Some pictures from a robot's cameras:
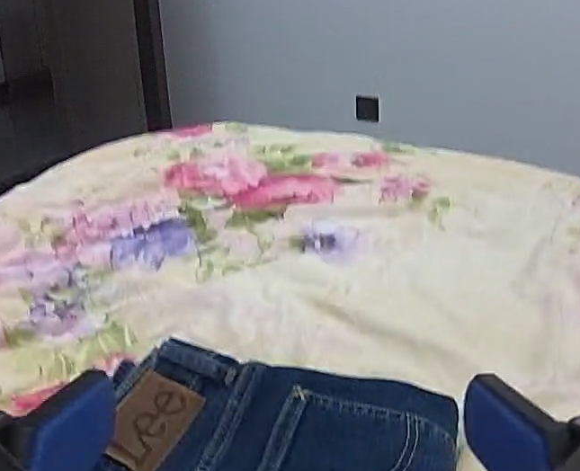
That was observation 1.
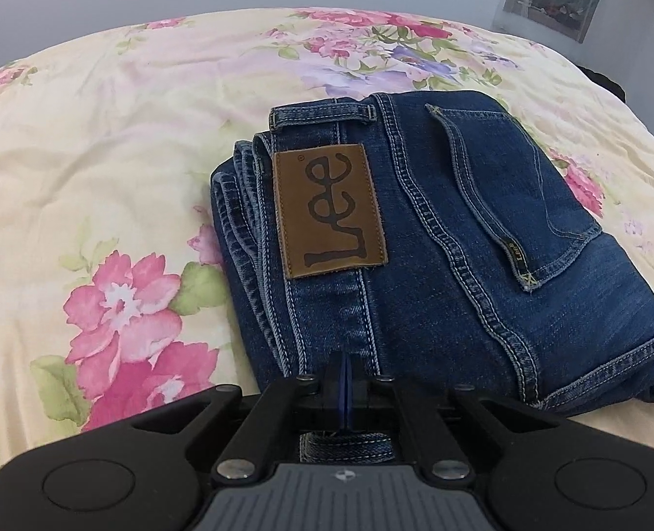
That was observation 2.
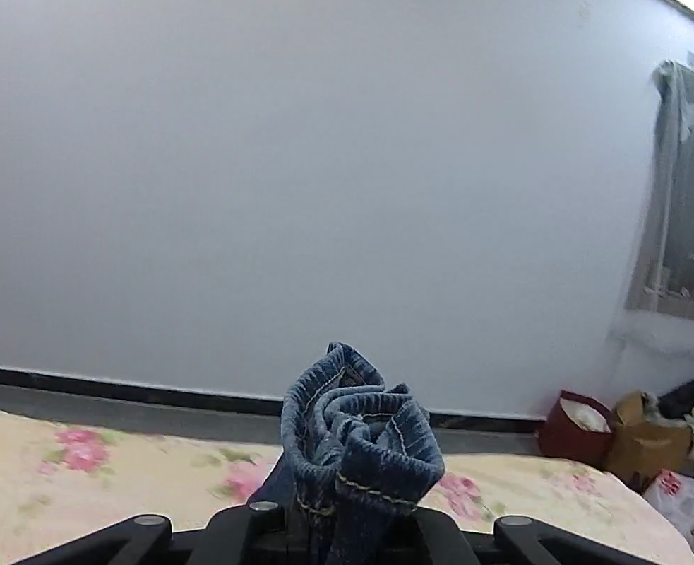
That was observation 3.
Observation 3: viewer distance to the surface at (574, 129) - 1.7 meters
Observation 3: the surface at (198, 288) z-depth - 1.7 meters
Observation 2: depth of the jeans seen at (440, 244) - 0.2 meters
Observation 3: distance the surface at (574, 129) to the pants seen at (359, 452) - 1.9 meters
